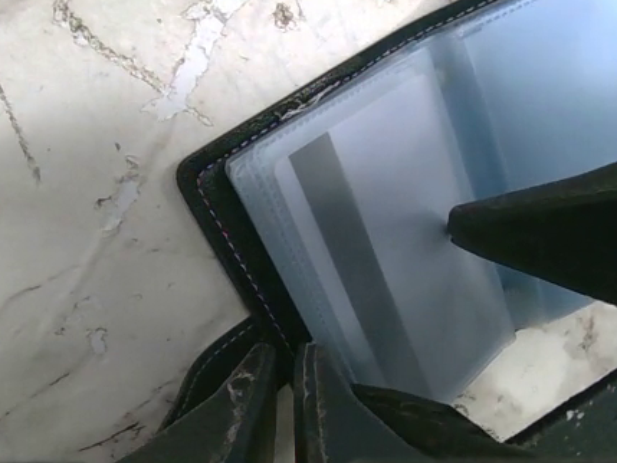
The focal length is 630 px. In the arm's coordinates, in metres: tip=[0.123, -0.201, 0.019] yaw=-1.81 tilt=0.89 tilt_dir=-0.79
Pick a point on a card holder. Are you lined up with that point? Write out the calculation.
Card holder: pixel (541, 81)
Going straight down, the gripper lands at: (267, 347)
Offset right in the picture ≈ 0.086 m
Offset up in the picture ≈ 0.071 m
Picture right, in the arm's axes = (cos(yaw), sin(yaw)) = (cos(-1.81), sin(-1.81)) = (-0.237, -0.972)
Picture up, in the arm's axes = (-sin(yaw), cos(yaw)) = (0.972, -0.237)
Move = offset right * picture right + offset up * picture up = 0.086 * (-0.237, -0.972) + 0.071 * (0.972, -0.237) = (0.049, -0.100) m
New position = tip + move = (0.123, -0.201) + (0.049, -0.100) = (0.172, -0.301) m
Distance to move = sqrt(0.049^2 + (-0.100)^2) = 0.111 m
Lined up (within 0.02 m)? 0.111 >= 0.02, so no
